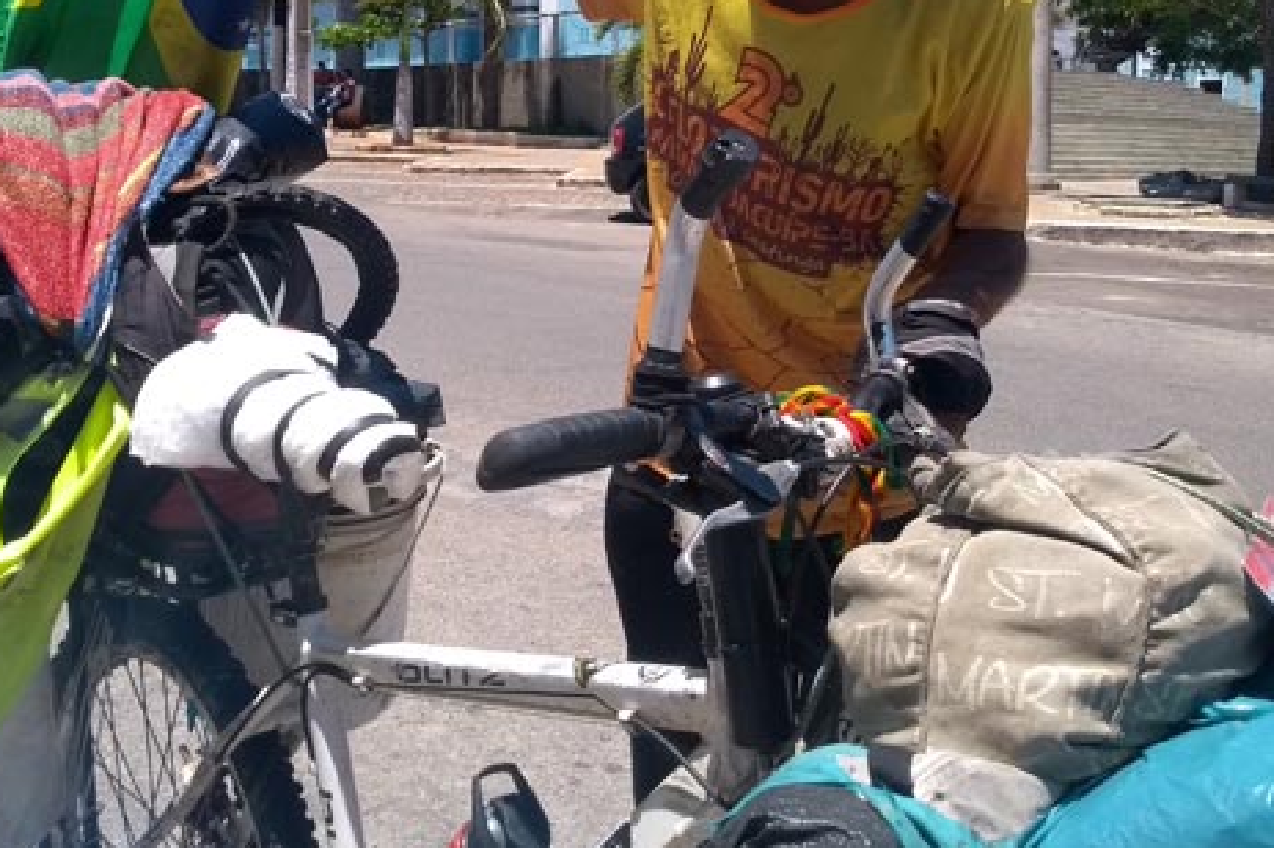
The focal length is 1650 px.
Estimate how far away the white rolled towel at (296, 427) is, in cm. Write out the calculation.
Edge pixels: (137, 394), (427, 460)
Actual size ≈ 34.0 cm
Size in the image = √((427 − 137)² + (460 − 394)²) = 297 px
Distance = focal length × actual size ÷ size in the image = 1650 × 34.0 ÷ 297 = 188.9 cm
